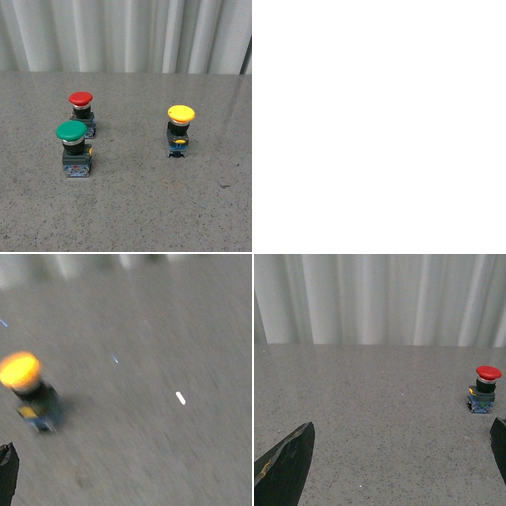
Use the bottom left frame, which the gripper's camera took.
[request] Guess how far the yellow button seen at (x=19, y=368) is from the lens. Round it.
[reply] About 32 cm from the camera.
[request] Compute the norm of the vector from the spot at (x=71, y=286) to the yellow button seen at (x=19, y=368). Round it.
[reply] Somewhere around 27 cm.
[request] What distance is the spot at (x=71, y=286) from the camera at? Round it.
[reply] About 55 cm.
[request] How far off is the spot at (x=234, y=335) from the spot at (x=158, y=405)? Round it.
[reply] It comes to 13 cm.
[request] the spot at (x=234, y=335) vs the spot at (x=158, y=405), which is further away
[reply] The spot at (x=234, y=335) is more distant.
